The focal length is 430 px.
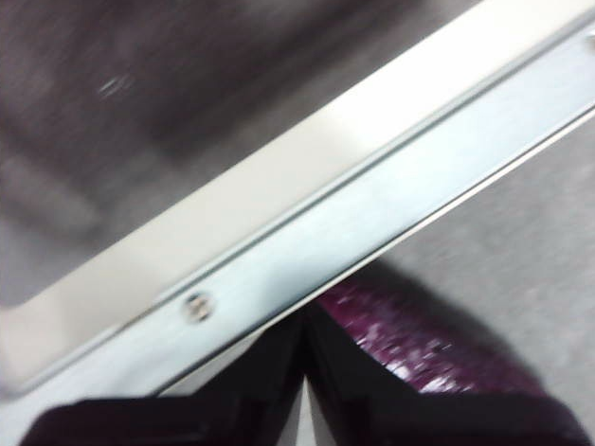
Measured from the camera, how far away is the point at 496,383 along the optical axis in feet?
0.626

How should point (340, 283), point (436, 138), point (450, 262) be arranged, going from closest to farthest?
point (436, 138) < point (340, 283) < point (450, 262)

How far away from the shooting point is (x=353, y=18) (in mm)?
196

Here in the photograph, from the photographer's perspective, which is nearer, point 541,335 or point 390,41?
point 390,41

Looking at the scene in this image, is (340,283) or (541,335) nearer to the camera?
(340,283)

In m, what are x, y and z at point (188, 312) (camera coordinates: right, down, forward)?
(-0.030, 0.024, 0.117)

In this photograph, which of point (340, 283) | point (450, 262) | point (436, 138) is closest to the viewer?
point (436, 138)

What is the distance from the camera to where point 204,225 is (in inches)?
4.74

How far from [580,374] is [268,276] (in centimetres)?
21.2

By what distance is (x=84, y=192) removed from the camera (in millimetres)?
199

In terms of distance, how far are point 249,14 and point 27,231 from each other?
0.140 meters

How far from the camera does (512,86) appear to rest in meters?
0.115

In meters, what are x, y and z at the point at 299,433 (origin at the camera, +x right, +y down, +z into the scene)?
(0.001, 0.109, 0.224)

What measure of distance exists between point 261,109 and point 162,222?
9.6cm

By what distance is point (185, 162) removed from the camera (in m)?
0.200

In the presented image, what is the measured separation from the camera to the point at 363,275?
20.4cm

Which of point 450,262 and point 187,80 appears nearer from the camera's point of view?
point 187,80

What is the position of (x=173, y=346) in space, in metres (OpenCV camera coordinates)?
(-0.033, 0.033, 0.116)

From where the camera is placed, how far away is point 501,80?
116 millimetres

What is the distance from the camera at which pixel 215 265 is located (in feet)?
0.389

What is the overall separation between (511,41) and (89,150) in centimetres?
17.2

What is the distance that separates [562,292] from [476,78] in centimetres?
16.0

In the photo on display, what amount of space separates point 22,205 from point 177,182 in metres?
0.070
